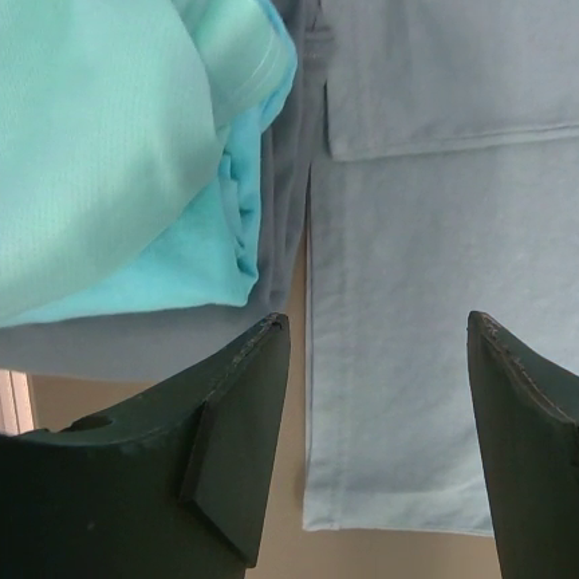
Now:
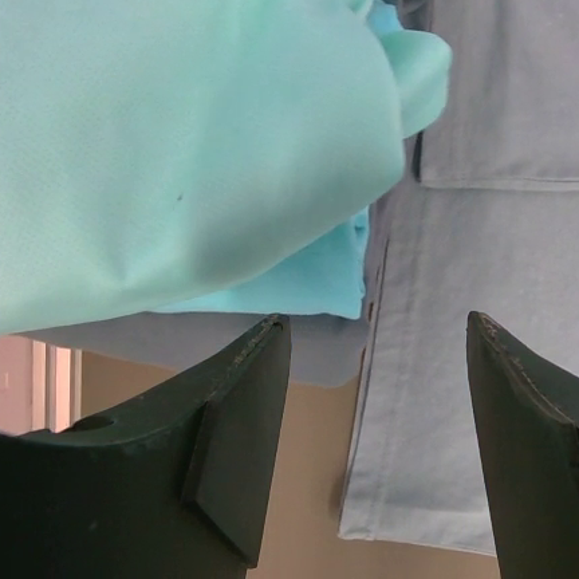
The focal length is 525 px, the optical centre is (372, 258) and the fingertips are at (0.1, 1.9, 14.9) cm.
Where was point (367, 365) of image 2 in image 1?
[310, 352]
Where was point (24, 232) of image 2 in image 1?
out of view
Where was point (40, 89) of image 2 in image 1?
out of view
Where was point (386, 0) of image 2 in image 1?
out of view
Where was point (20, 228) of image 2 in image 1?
out of view
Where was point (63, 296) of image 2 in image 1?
out of view
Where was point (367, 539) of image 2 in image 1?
[332, 528]
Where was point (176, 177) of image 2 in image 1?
out of view
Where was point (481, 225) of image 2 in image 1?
[404, 194]
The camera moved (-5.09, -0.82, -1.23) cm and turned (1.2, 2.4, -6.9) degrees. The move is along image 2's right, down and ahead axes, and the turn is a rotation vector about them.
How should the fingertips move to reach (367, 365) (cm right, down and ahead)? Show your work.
In image 1: (310, 352)
Lens distortion: small
Corrected for the turn = (310, 352) rotated by (-1.2, -2.4, 6.9) degrees = (276, 354)
Disparity in x = 276 - 367 = -91 px
Pixels from centre = 276 - 372 = -96 px
Depth = (focal length * move right - pixels from centre * move ahead) / disparity = (525 * (-5.09) - (-96) * (-1.23)) / (-91) = (-2672.25 - 118.08) / (-91) = -2790.33 / (-91) = 30.7 cm
Right of the camera = (x - centre x) * depth / focal length = (367 - 372) * 30.7 / 525 = -0.3 cm
Down from the camera = (y - centre y) * depth / focal length = (365 - 258) * 30.7 / 525 = 6.3 cm
Offset = (right, down, depth) - fingertips = (-0.3, 6.3, 30.7) - (0.1, 1.9, 14.9) = (-0.4, 4.4, 15.8) cm
Between the fingers? no
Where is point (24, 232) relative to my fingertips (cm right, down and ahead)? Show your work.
In image 1: out of view, so can't triangulate
Depth by eye ~ 13.8 cm
Right of the camera ~ -9.3 cm
Down from the camera ~ -0.7 cm
Offset = (right, down, depth) - fingertips = (-9.3, -0.7, 13.8) - (0.1, 1.9, 14.9) = (-9.4, -2.6, -1.1) cm
Between the fingers? no
